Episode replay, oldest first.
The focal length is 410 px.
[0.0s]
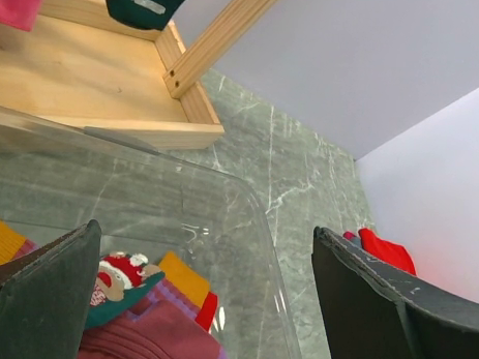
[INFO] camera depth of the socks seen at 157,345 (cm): 41
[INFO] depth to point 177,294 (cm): 47
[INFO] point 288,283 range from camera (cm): 67
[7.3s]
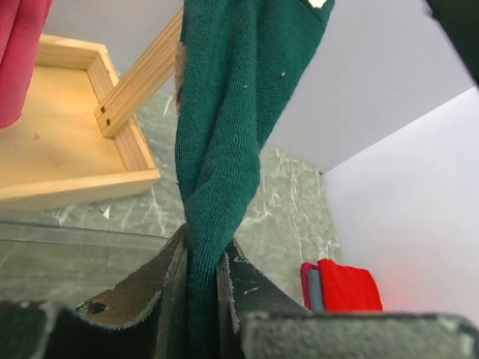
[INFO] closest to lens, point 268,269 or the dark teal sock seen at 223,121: dark teal sock seen at 223,121
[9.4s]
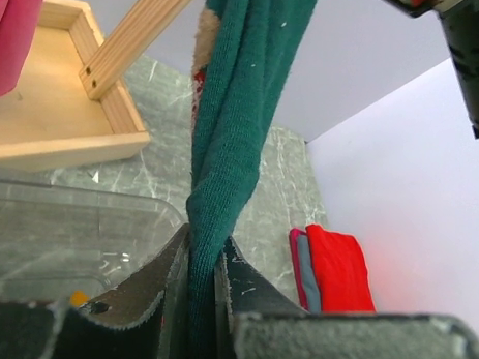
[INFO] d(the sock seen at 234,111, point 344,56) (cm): 78
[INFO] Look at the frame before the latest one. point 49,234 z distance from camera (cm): 48
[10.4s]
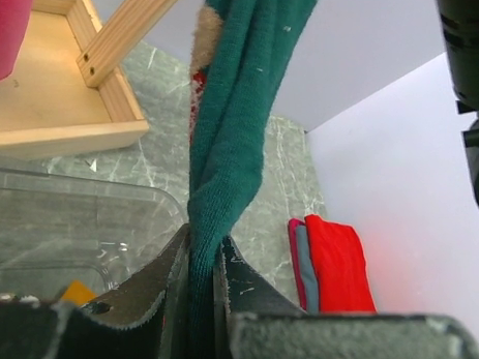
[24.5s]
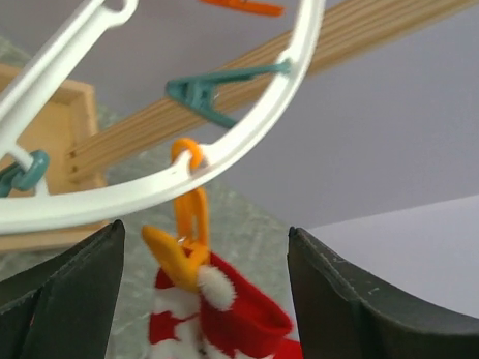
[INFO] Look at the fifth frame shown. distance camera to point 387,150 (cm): 76
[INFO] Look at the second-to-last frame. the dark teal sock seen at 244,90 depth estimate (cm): 13
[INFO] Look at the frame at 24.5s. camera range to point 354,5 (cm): 33
